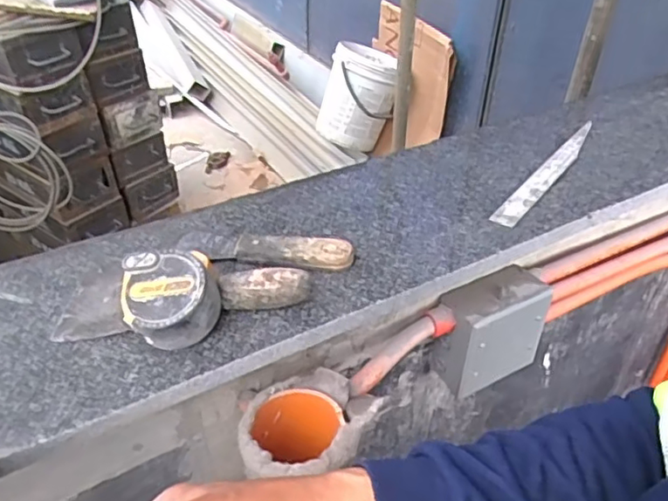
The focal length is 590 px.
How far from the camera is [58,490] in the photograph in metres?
0.503

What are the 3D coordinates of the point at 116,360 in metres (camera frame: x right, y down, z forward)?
(-0.164, 0.083, 0.447)

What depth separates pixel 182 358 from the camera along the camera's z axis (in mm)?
450

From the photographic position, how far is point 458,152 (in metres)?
0.711

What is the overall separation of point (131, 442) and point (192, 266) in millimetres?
185

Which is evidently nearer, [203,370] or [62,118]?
[203,370]

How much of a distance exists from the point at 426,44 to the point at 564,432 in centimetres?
220.5

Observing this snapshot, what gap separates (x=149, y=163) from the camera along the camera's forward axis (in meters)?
2.173

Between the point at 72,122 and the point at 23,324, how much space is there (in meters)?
1.582

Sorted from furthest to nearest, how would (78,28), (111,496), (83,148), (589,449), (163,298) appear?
(83,148)
(78,28)
(111,496)
(163,298)
(589,449)

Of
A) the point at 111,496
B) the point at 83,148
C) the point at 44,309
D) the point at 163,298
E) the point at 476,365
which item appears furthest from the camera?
the point at 83,148

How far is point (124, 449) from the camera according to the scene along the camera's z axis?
1.705ft

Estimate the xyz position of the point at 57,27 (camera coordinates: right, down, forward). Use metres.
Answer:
(-0.790, -0.637, 1.697)

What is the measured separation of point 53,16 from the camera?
1.688 meters

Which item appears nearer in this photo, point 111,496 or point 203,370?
point 203,370

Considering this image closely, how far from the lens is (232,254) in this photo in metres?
0.537

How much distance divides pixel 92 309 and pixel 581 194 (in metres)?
0.504

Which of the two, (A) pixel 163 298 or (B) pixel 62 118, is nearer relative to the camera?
(A) pixel 163 298

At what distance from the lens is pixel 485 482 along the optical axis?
29.2 centimetres

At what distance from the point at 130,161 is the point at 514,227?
1.801 m

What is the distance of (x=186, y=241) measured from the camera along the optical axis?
0.550m

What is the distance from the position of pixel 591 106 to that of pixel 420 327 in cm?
42.7

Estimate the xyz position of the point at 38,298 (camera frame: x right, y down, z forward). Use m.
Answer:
(-0.249, 0.040, 0.501)
